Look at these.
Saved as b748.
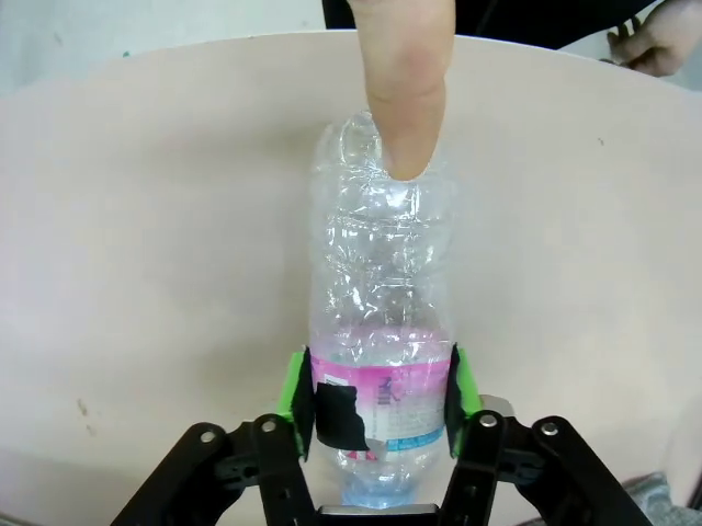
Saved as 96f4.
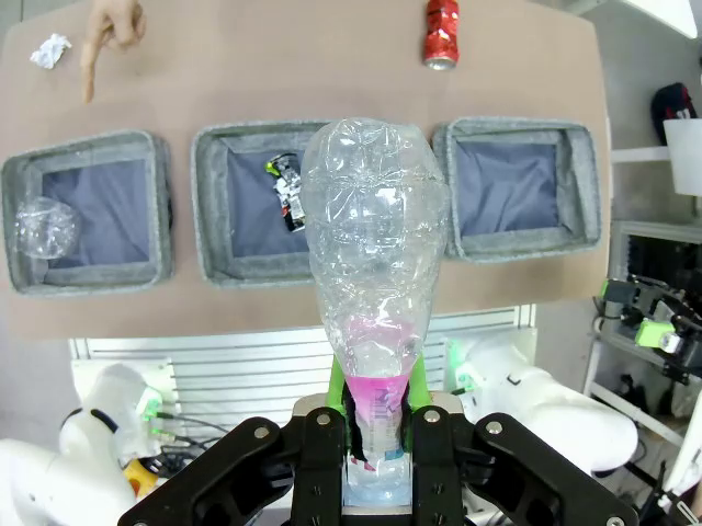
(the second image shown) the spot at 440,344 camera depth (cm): 83.8
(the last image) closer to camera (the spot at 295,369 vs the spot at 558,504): spot at 558,504
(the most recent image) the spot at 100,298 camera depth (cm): 56.3
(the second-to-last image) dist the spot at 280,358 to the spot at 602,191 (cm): 17.9
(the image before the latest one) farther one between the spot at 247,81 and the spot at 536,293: spot at 536,293
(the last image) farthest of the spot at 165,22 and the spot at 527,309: spot at 527,309
